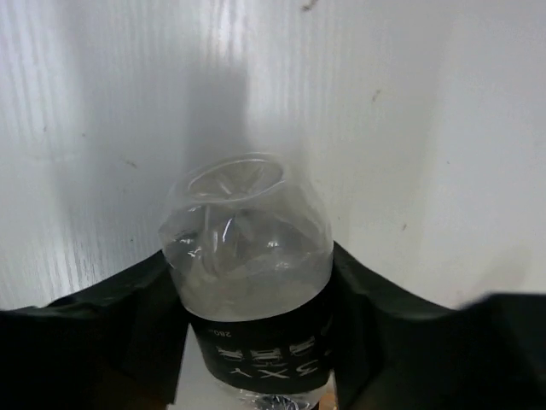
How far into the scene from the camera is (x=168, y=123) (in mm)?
140

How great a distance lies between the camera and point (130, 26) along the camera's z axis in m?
0.127

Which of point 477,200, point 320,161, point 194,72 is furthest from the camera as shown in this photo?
point 477,200

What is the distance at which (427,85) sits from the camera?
15.8 centimetres

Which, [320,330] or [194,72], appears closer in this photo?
[320,330]

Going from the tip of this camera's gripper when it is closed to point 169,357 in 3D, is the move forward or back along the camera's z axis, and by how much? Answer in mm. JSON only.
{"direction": "back", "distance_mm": 51}

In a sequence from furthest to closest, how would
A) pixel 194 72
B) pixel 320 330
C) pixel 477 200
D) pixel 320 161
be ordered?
pixel 477 200 → pixel 320 161 → pixel 194 72 → pixel 320 330

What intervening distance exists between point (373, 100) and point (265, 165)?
0.194 feet

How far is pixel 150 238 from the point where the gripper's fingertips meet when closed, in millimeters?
51

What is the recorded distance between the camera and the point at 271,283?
4.21 inches

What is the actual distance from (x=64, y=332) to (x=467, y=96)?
0.187m

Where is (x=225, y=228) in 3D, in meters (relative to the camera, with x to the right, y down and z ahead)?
(-0.016, 0.007, 0.110)

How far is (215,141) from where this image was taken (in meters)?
0.147

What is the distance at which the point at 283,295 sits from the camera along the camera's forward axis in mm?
107

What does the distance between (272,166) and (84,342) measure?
107mm

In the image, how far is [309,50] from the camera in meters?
0.143

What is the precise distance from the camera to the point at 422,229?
18.3 centimetres

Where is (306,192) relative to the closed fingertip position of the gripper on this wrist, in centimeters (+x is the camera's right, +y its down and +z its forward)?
(2.2, -2.4, 1.1)

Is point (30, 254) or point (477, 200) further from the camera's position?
point (477, 200)

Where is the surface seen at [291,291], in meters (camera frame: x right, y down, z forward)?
(0.006, 0.027, 0.107)

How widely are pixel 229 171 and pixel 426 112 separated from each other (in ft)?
0.328

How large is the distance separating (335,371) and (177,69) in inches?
4.90

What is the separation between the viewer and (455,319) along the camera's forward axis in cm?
4.0

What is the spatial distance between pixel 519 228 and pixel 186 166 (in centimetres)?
19.3

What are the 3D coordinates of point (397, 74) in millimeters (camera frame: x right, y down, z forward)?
(57, -61, 154)

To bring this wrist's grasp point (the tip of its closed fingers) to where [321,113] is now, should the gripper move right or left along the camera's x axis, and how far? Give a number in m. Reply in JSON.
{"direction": "right", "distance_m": 0.028}

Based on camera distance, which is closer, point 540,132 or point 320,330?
point 320,330
